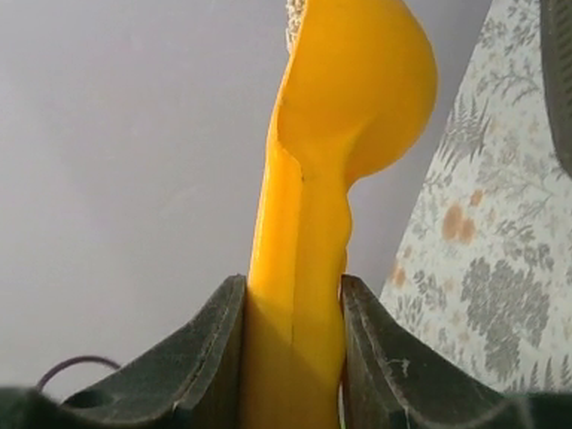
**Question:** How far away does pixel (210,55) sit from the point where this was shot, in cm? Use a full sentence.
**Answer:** The camera sees pixel (210,55) at a depth of 77.0 centimetres.

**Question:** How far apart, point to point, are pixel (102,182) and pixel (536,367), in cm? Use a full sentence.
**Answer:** From pixel (102,182) to pixel (536,367) it is 59.7 centimetres.

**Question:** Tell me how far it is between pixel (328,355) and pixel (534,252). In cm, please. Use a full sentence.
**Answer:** In the real scene, pixel (328,355) and pixel (534,252) are separated by 45.7 centimetres, point to point.

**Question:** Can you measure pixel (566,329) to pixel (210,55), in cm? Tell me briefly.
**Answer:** Straight-line distance, pixel (566,329) to pixel (210,55): 53.9 centimetres.

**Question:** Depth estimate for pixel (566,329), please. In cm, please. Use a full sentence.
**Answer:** The range from the camera to pixel (566,329) is 46.1 centimetres.

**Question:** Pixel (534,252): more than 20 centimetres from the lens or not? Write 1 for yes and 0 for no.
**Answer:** 1

